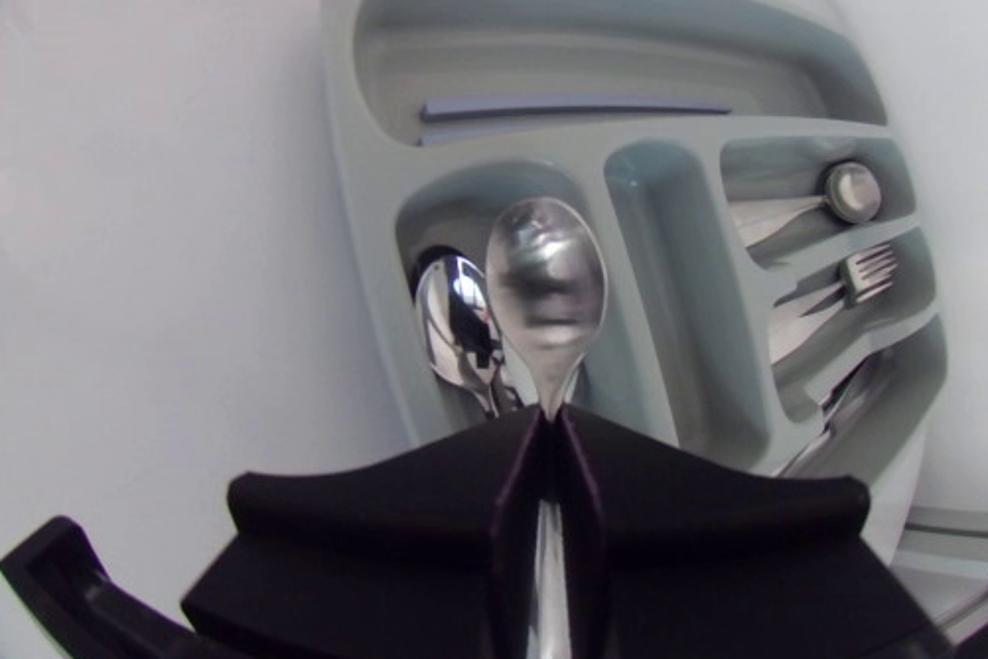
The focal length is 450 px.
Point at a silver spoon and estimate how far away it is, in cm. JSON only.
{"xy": [452, 308], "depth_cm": 12.7}
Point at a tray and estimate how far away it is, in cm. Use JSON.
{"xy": [440, 30], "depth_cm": 15.6}
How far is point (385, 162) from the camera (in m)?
0.12
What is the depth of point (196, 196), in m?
0.12
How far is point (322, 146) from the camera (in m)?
0.14
